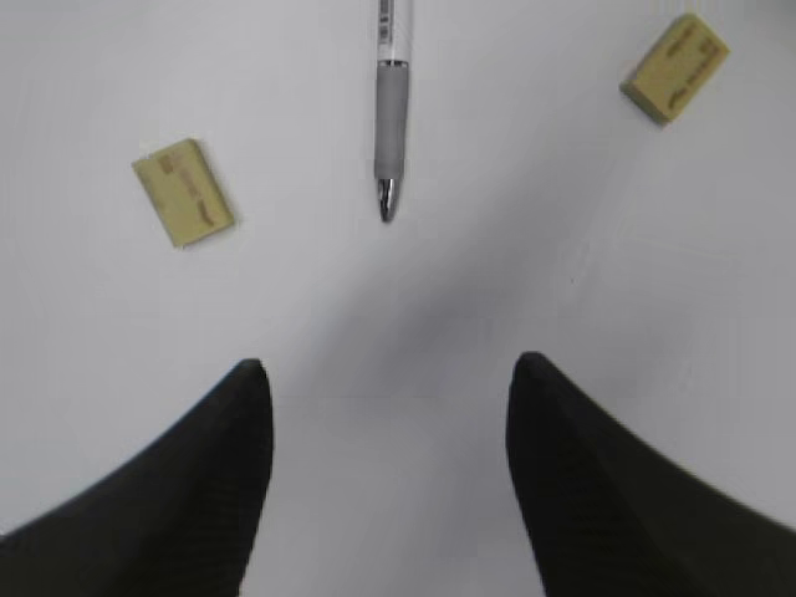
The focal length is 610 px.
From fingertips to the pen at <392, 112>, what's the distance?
0.126 metres

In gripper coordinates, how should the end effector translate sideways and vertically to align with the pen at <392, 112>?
right 0.002 metres and up 0.037 metres

